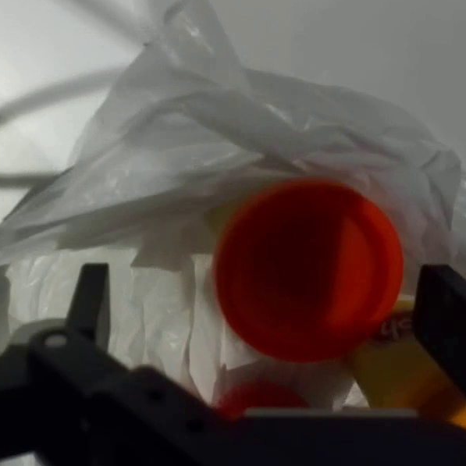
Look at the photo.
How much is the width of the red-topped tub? 52 mm
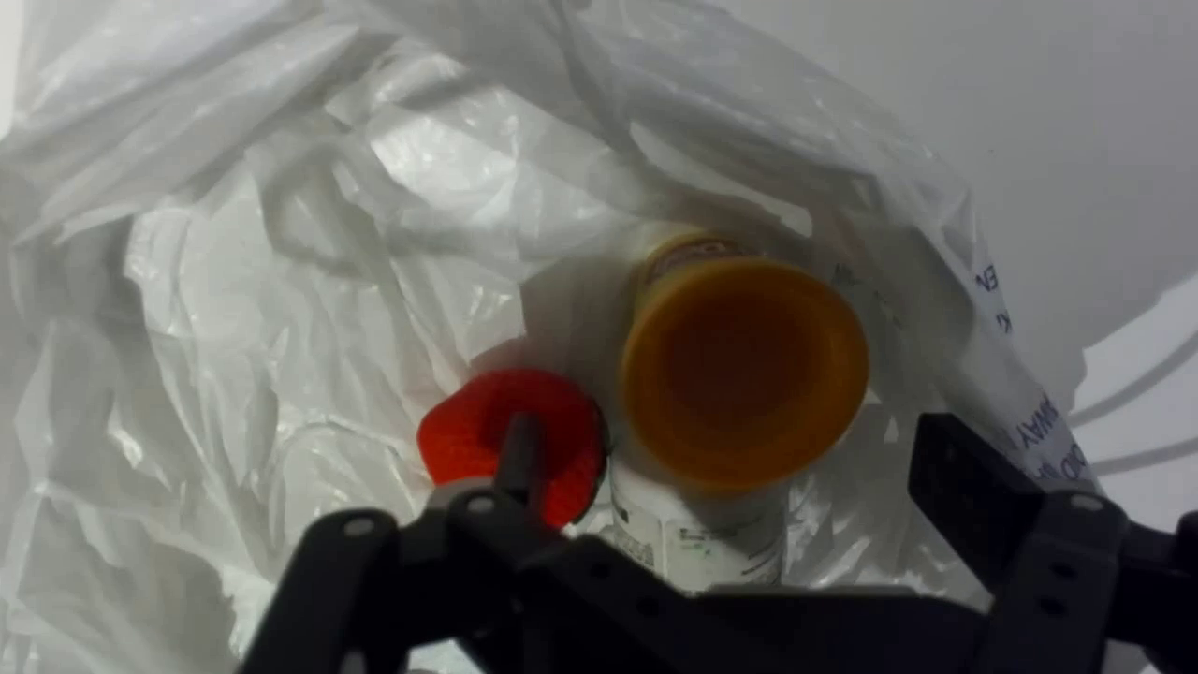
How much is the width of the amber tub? 50 mm
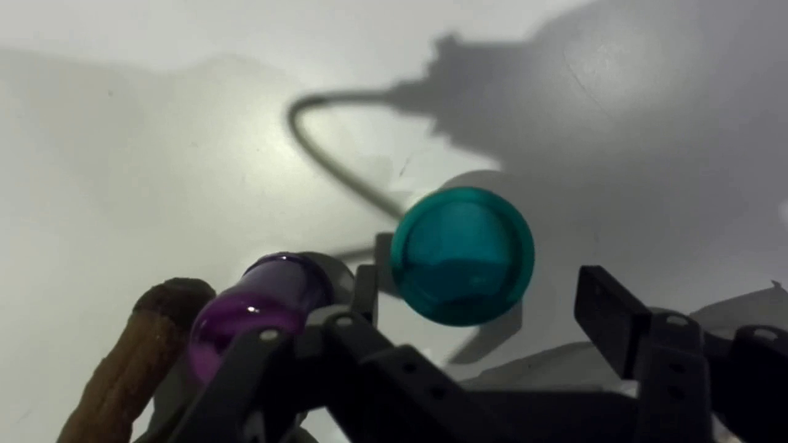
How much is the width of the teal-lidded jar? 52 mm
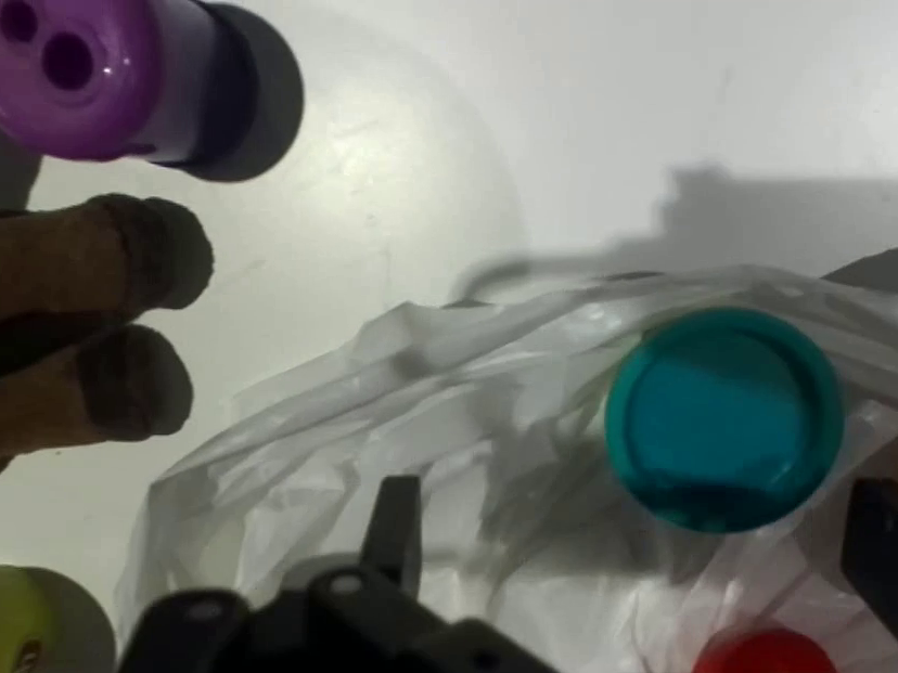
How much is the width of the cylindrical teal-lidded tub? 51 mm
